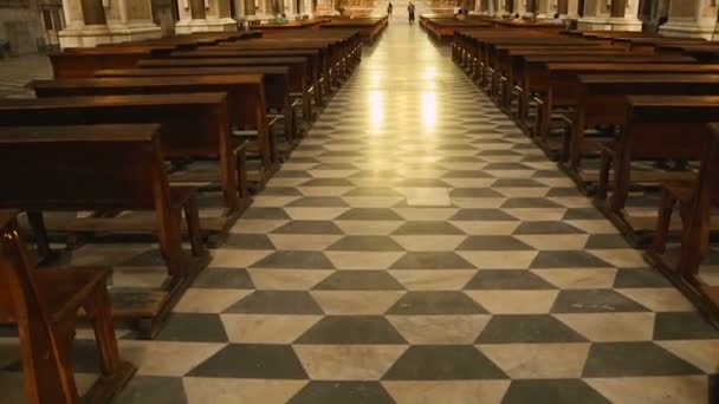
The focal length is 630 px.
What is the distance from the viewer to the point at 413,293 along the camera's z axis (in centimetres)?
341

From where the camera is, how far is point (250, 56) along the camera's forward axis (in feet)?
27.2

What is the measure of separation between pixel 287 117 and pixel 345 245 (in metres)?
2.96

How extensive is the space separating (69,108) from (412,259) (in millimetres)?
2412

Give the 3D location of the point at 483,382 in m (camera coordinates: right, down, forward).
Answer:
(0.51, 0.74, 2.61)

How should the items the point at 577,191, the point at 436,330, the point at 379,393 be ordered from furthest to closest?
the point at 577,191 > the point at 436,330 > the point at 379,393

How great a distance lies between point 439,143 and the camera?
281 inches

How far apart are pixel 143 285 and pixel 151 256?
0.43 meters

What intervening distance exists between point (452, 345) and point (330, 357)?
56 cm

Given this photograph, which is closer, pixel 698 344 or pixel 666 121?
pixel 698 344

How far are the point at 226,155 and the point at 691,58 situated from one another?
215 inches

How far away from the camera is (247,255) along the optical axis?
399cm

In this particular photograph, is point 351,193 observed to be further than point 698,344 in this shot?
Yes

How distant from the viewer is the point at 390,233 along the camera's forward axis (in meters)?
4.32

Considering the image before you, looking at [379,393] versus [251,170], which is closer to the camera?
[379,393]

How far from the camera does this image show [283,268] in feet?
12.4

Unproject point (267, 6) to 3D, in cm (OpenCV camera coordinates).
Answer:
(-338, -723, 2331)

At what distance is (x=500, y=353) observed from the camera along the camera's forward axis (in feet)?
9.24

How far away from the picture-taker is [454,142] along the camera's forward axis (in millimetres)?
7203

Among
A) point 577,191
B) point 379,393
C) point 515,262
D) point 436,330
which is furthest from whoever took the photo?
point 577,191

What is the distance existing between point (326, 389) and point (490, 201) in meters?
2.82

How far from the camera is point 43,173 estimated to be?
128 inches

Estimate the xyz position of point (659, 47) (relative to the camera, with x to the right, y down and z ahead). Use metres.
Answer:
(4.21, -2.17, 8.87)
